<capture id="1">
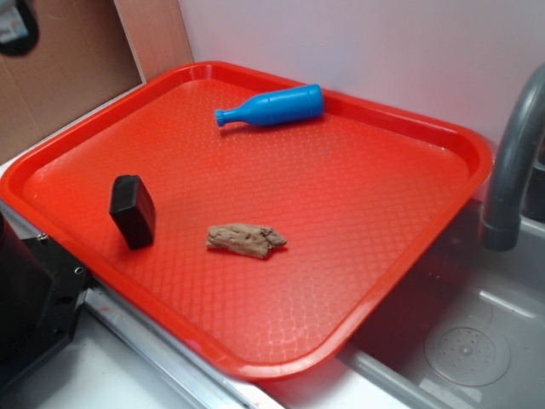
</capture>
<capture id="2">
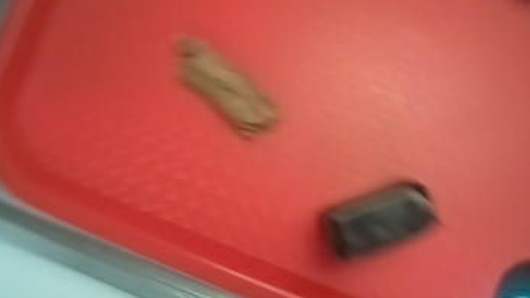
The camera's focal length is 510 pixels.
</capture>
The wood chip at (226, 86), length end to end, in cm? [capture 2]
6.4 centimetres.
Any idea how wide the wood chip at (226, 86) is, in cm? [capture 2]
2.3 centimetres.
